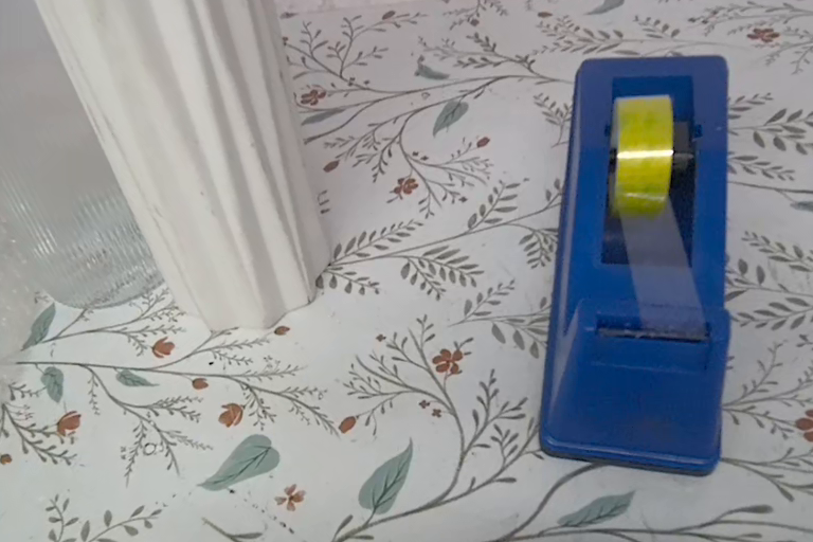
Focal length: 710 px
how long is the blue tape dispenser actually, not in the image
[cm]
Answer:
15.6 centimetres end to end.
